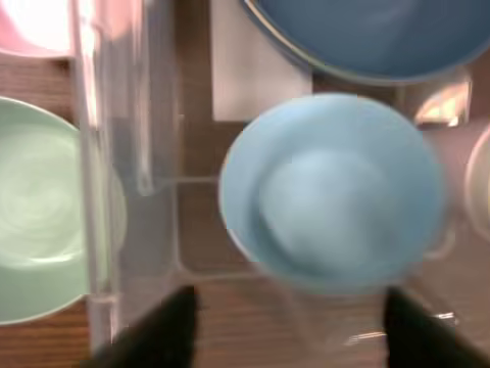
Q: Is the pixel column number of the green bowl at x=25, y=236 higher than that of the image's centre column?
A. yes
B. no
A: B
Q: Which side of the frame, left or right, is free of the blue bowl at x=375, y=41?
A. right
B. left
A: B
Q: If only the left half of the picture were blacked out, would the green bowl at x=25, y=236 be mostly blacked out too?
A. yes
B. no
A: A
